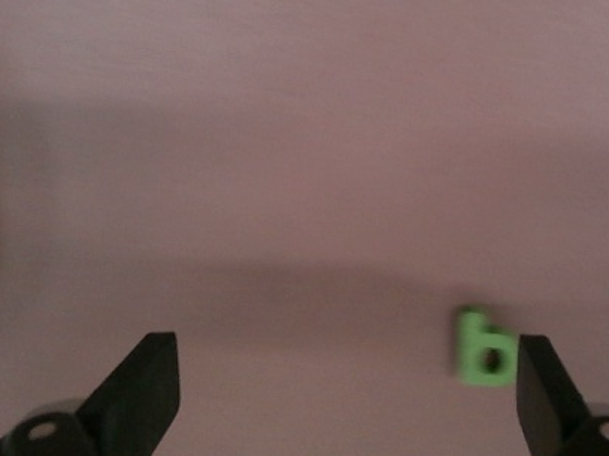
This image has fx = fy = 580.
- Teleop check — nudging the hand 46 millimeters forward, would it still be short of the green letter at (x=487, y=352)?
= yes
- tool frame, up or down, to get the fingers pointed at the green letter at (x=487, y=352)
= down
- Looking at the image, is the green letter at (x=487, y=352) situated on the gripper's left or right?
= right
